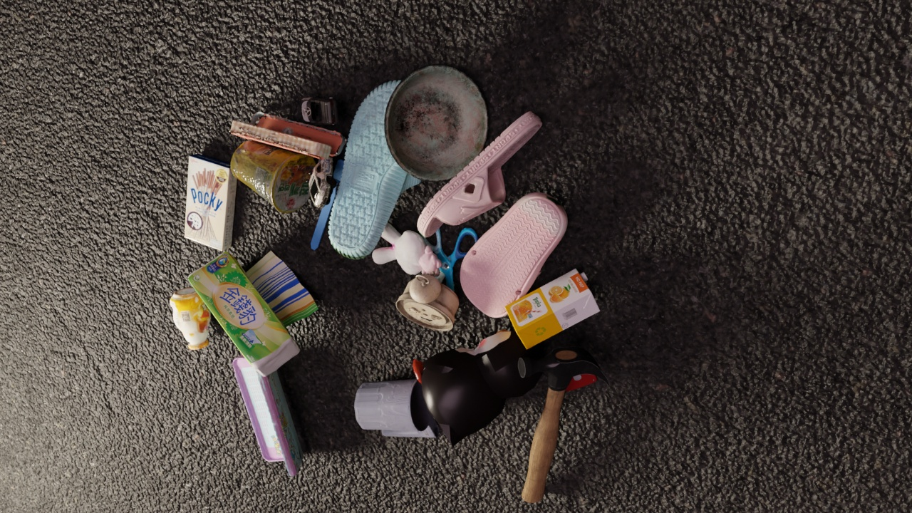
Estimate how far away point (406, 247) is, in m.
0.992
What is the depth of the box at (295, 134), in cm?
99.1
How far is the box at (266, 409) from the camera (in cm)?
117.5
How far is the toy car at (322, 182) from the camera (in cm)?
99.1
